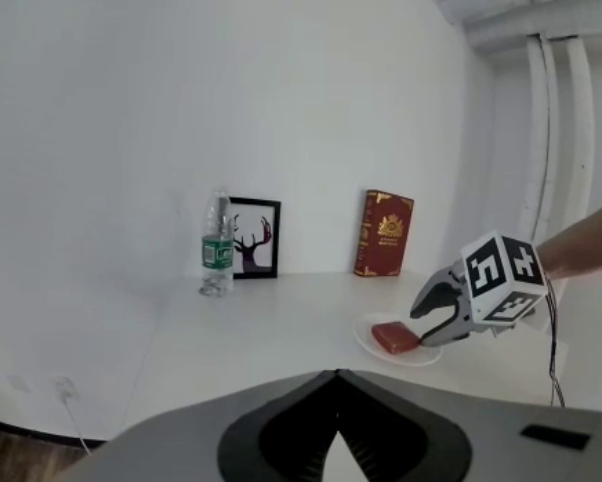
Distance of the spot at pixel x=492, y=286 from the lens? 157mm
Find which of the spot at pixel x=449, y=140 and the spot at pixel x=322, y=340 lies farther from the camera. the spot at pixel x=449, y=140
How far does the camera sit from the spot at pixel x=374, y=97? 558mm
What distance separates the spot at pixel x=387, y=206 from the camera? 601mm
